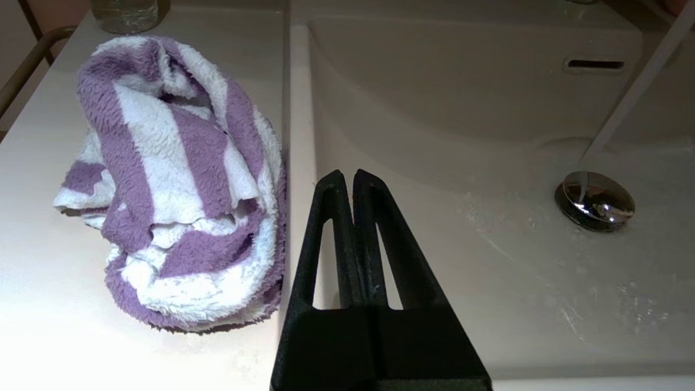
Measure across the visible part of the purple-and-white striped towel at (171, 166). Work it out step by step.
Real size ≈ 16.8 cm
Edges: (165, 329), (177, 42)
Apparent size = √((177 − 165)² + (329 − 42)²) = 287 px
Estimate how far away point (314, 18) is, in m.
0.341
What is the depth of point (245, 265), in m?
0.207
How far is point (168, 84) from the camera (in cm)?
25.2
